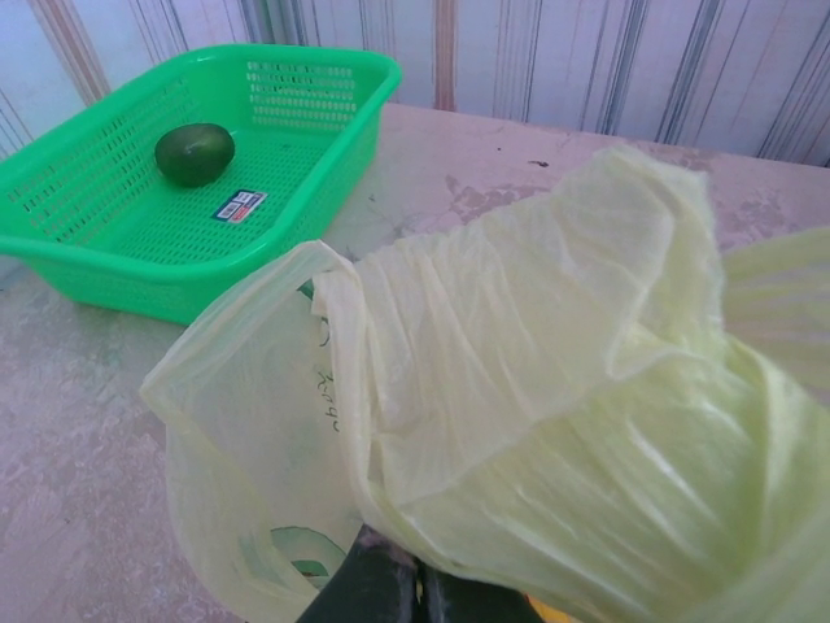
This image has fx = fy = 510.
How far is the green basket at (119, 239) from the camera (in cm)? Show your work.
Real size ≈ 37.6 cm
Edges: (41, 274), (389, 59)
Size in the image = √((389 - 41)² + (274 - 59)²) = 409 px
Distance from the camera = focal length · real size / size in the image = 510 · 37.6 / 409 = 46.9 cm
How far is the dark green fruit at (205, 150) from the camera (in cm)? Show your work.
Real size ≈ 7.8 cm
Edges: (159, 166), (233, 142)
Size in the image = √((233 - 159)² + (166 - 142)²) = 78 px
Distance from the camera = focal length · real size / size in the image = 510 · 7.8 / 78 = 51.0 cm
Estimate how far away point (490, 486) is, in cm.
7.0
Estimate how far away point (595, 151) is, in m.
0.58
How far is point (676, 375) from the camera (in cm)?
7.5
